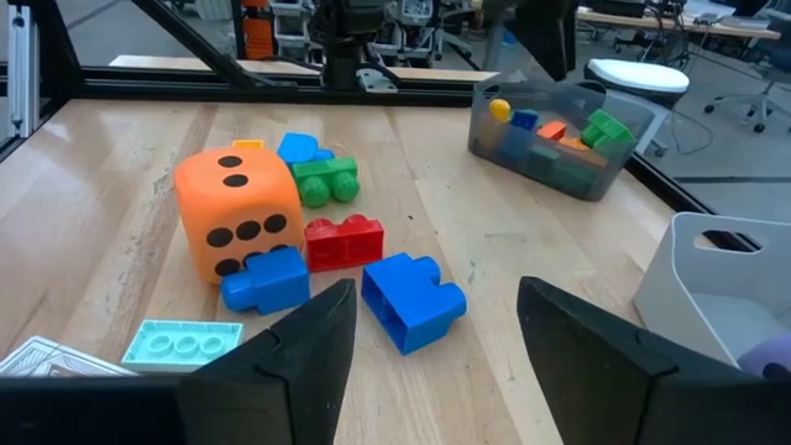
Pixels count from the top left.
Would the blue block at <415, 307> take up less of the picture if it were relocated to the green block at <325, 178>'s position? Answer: Yes
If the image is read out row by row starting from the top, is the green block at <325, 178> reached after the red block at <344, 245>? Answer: No
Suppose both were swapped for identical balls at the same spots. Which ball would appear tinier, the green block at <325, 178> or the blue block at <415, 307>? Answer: The green block
